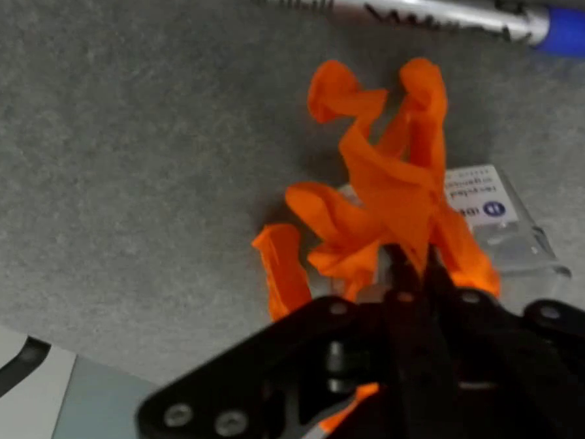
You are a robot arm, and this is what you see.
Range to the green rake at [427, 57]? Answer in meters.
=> green rake not visible
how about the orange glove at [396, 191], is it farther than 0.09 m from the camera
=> yes
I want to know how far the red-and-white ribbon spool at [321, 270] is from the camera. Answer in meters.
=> no red-and-white ribbon spool in view
